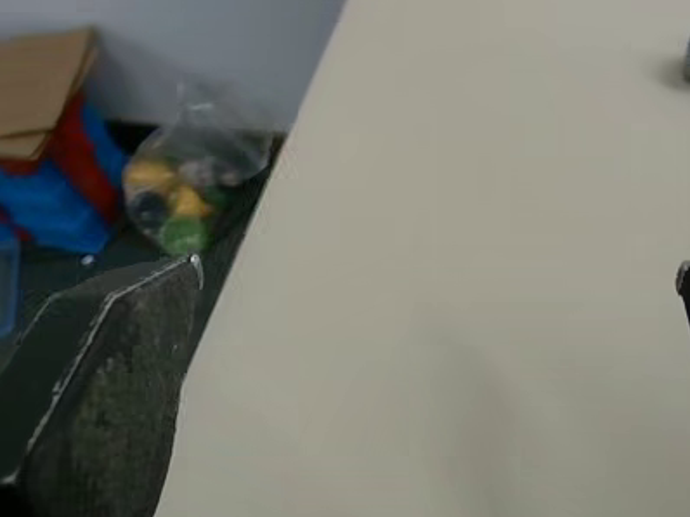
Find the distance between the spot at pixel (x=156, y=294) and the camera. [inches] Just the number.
3
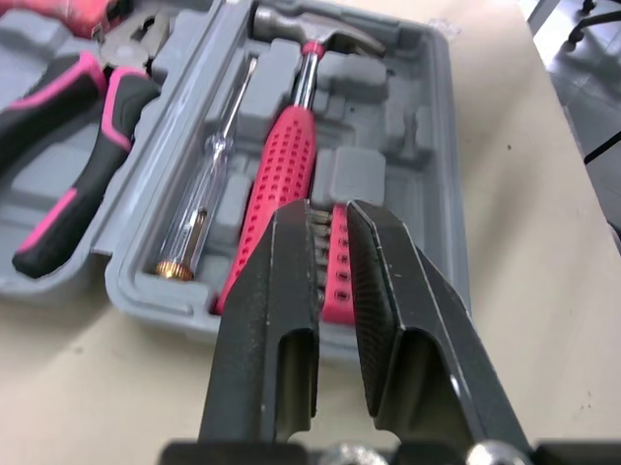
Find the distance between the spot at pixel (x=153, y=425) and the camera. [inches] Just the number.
4
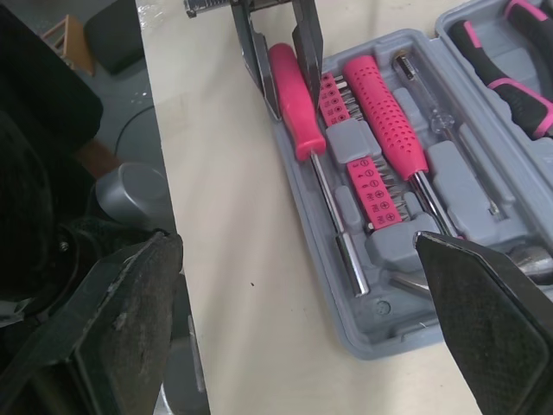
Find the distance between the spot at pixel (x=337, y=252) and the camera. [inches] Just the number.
7
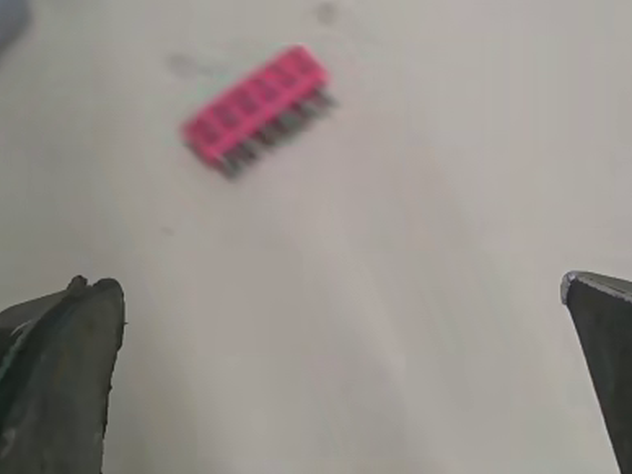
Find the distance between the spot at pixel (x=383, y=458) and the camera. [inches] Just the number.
6
